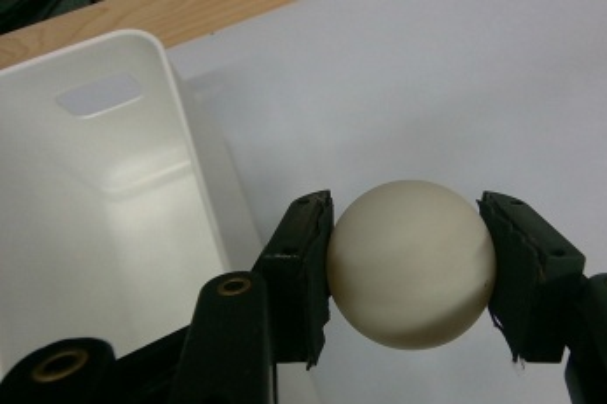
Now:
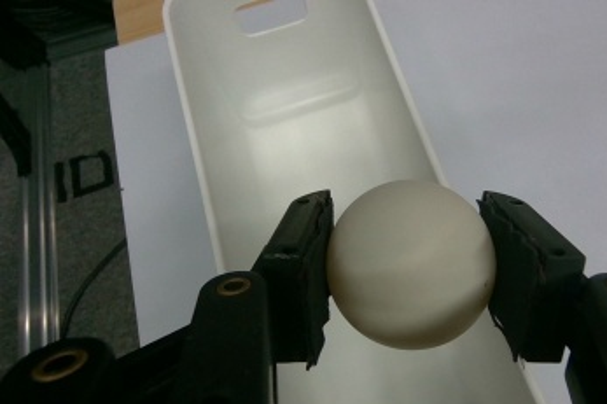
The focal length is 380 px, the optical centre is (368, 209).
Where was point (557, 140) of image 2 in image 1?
hidden
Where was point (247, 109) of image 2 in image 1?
[106, 183]
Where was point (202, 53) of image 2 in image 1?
[24, 144]
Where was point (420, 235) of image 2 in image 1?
moved
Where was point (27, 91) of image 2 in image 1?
out of view
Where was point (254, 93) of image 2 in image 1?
[111, 167]
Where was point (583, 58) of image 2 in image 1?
[446, 103]
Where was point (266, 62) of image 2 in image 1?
[114, 138]
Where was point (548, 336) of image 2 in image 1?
on the gripper
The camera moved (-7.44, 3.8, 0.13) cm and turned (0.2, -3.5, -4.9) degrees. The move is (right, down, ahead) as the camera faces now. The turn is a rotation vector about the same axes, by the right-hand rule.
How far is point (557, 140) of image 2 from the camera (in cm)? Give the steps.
Same point in image 1: hidden, so can't triangulate
Depth: about 25.1 cm
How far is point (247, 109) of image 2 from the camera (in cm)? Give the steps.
Same point in image 1: (106, 183)
Lens distortion: small
With the camera's turn undone = (106, 183) rotated by (-0.2, 3.5, 4.9) degrees = (142, 165)
Disparity in x = 142 - 247 = -105 px
Pixels from centre = 142 - 368 = -226 px
Depth = (focal length * move right - pixels from centre * move ahead) / disparity = (380 * (-7.44) - (-226) * 0.13) / (-105) = (-2827.2 - (-29.38)) / (-105) = -2797.82 / (-105) = 26.6 cm
